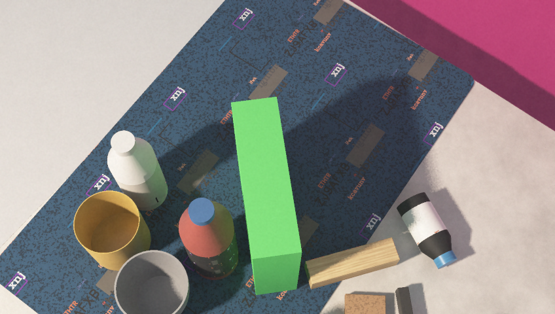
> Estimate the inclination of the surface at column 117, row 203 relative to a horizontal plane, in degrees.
about 90 degrees
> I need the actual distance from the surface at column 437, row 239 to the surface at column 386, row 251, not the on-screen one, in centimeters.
about 7.1 centimeters
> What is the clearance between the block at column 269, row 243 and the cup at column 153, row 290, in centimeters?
about 8.4 centimeters
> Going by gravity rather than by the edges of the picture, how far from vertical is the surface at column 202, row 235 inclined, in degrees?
about 27 degrees
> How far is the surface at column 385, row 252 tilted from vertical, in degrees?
about 90 degrees
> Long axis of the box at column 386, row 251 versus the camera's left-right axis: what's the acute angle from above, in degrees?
about 16 degrees
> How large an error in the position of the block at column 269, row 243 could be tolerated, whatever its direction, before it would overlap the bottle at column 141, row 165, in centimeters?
about 10.8 centimeters
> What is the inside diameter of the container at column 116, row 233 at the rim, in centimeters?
about 8.4 centimeters
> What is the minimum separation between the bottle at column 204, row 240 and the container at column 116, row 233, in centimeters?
about 6.0 centimeters
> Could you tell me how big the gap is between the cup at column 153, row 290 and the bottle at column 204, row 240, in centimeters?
about 1.4 centimeters
